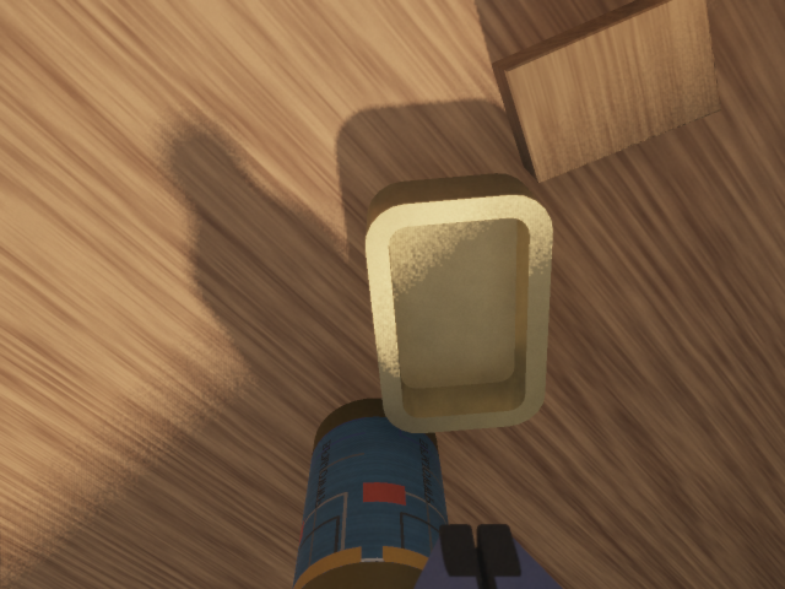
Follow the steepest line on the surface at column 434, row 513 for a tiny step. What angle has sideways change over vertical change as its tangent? Approx. 0°.
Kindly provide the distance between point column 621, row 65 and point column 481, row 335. Approx. 4.9 inches.
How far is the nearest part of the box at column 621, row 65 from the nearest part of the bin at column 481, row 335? Approx. 0.2 inches.
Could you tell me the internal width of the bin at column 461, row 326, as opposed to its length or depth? Approx. 2.1 inches.
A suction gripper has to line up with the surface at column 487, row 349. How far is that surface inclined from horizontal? Approx. 0°.
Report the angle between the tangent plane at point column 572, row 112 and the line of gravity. Approx. 90°.
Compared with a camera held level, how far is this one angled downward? Approx. 63°.
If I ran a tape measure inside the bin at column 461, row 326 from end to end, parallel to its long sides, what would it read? Approx. 3.6 inches.
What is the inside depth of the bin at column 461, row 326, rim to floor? Approx. 0.9 inches.
